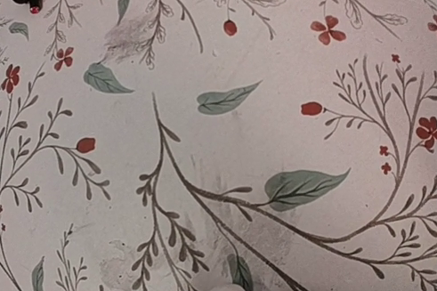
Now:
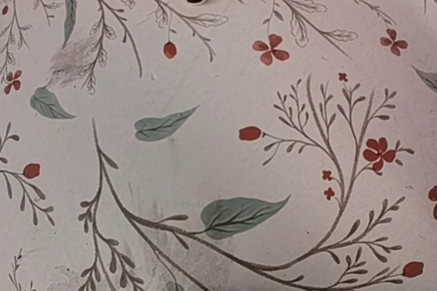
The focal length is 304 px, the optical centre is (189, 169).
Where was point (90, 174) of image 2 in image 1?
[150, 148]
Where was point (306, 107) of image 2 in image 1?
[363, 85]
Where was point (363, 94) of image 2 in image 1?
[415, 75]
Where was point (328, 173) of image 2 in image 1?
[385, 148]
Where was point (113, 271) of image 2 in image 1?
[172, 245]
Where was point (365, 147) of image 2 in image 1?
[418, 125]
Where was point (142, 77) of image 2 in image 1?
[203, 53]
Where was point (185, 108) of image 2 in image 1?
[248, 83]
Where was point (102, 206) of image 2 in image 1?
[163, 179]
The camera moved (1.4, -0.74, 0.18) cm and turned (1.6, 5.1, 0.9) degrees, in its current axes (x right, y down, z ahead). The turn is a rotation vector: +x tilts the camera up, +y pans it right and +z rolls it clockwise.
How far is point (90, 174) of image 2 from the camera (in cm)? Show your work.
Match in image 1: (150, 148)
Lens distortion: too large to triangulate
Depth by eye ≈ 12.3 cm
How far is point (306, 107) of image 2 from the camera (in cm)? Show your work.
Match in image 1: (363, 85)
Lens distortion: too large to triangulate
Depth by eye ≈ 10.6 cm
